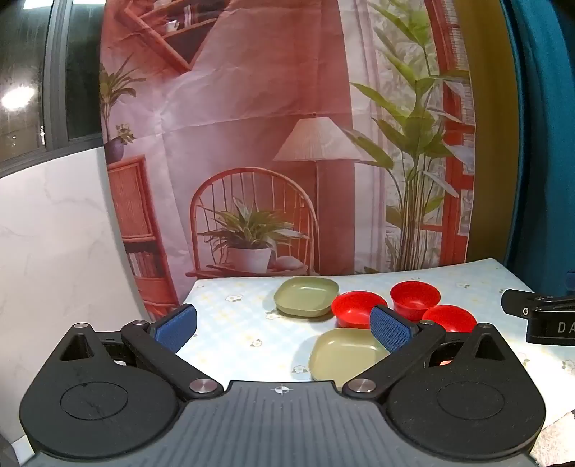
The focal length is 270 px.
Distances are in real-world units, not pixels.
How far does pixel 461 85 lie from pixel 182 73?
0.849 m

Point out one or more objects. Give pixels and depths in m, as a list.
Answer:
- white marble wall (54, 234): 0.766 m
- red bowls (356, 307): 0.578 m

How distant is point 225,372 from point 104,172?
964 millimetres

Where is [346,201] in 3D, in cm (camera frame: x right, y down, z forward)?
(18.5, -12.1, 76.3)

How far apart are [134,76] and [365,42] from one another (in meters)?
0.746

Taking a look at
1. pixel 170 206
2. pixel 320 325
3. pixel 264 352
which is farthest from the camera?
pixel 170 206

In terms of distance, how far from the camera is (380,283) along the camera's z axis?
701 mm

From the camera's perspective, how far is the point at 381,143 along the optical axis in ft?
2.235

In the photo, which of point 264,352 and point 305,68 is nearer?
point 264,352

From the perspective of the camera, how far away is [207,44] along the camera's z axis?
62.5 centimetres

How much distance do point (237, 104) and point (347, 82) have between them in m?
0.318

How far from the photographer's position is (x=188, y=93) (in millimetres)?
697

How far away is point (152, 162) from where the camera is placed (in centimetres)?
79.2

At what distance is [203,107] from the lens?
2.327 feet

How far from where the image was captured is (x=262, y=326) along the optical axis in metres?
0.579

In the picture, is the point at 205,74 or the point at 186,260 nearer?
the point at 205,74

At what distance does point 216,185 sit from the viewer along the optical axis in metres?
0.798

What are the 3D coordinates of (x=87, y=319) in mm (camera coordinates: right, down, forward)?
(-850, 332, 909)
